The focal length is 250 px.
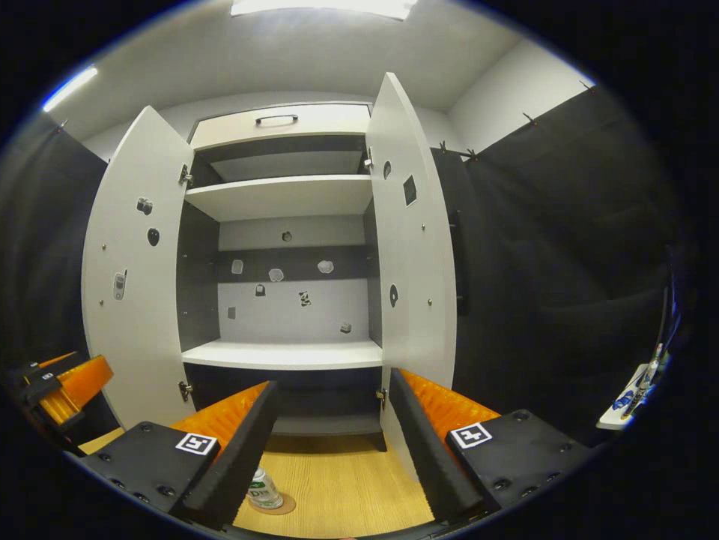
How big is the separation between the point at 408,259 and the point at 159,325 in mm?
520

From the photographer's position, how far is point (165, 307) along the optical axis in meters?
0.396

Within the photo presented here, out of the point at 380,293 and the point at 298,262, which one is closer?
the point at 380,293

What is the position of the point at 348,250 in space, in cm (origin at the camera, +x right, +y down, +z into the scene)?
(-3.7, -7.6, 84.3)

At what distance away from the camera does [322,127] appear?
0.534 meters

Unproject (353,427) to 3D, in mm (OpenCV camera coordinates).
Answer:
(0, 476, 516)

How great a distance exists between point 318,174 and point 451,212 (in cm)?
67.8

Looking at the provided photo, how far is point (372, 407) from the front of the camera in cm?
63.8

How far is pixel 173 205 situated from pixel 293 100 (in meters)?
1.836

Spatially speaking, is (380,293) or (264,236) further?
(264,236)

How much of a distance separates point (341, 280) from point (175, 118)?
7.883 feet

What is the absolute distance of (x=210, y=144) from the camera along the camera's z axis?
48.2 centimetres

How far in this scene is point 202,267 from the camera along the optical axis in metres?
0.621

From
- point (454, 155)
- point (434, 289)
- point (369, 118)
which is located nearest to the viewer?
point (434, 289)

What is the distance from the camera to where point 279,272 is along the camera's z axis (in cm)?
79.6

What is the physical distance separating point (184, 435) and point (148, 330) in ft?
1.456

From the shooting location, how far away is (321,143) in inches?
23.17

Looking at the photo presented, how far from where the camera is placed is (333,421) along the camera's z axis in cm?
54.6

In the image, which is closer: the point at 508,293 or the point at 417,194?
the point at 417,194

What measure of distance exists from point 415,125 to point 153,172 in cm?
50.9

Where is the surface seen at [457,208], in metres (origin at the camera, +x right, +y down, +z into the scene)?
(0.501, -0.346, 1.108)

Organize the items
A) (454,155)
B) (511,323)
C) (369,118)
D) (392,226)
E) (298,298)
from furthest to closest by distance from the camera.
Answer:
1. (454,155)
2. (511,323)
3. (298,298)
4. (369,118)
5. (392,226)

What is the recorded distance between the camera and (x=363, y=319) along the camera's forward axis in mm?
826
